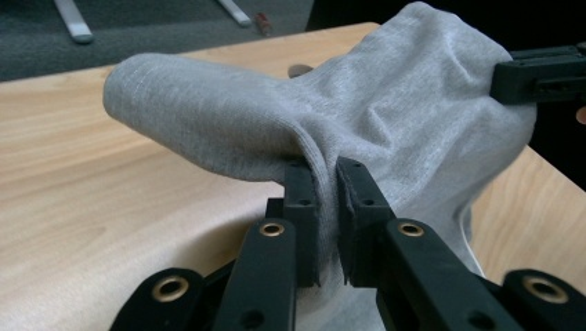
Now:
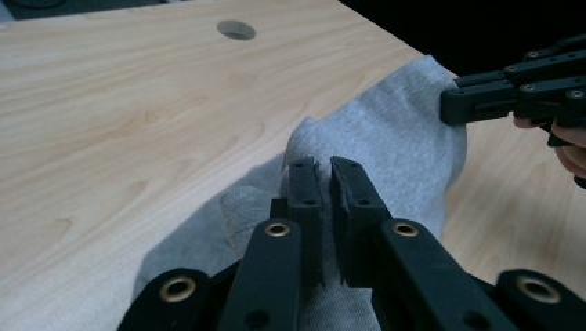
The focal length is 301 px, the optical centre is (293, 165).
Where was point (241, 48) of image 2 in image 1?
hidden
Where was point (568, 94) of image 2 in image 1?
out of view
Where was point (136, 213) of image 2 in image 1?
hidden
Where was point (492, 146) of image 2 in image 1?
[551, 226]
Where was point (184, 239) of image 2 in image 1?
hidden
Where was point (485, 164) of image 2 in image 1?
[543, 247]
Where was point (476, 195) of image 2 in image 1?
hidden
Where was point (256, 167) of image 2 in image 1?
hidden
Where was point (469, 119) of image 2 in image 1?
moved
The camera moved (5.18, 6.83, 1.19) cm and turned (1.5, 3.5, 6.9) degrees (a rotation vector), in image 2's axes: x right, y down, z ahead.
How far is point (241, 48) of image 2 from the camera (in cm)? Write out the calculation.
Same point in image 1: hidden, so can't triangulate
Depth by eye ≈ 36.3 cm
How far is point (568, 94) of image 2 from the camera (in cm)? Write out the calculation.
Same point in image 1: out of view, so can't triangulate
Depth by eye ≈ 17.0 cm
